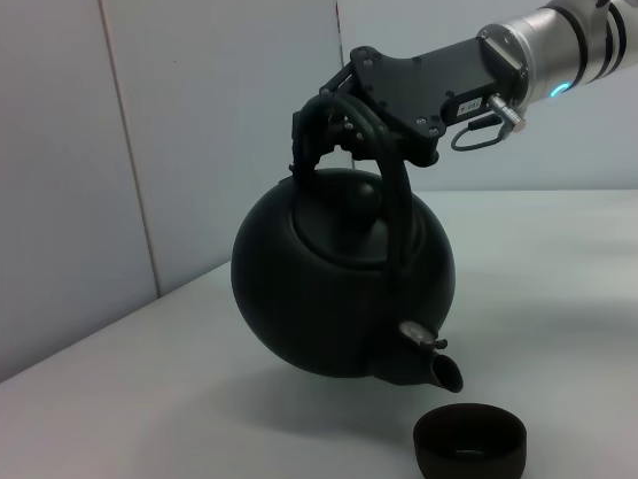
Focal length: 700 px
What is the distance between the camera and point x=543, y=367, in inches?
16.9 in

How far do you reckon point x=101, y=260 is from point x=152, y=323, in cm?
6.9 cm

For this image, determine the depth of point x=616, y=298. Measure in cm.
51.4 cm

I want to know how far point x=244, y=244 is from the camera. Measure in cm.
37.0 cm

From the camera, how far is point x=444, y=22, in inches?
33.8 in

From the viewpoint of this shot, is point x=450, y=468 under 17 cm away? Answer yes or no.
no

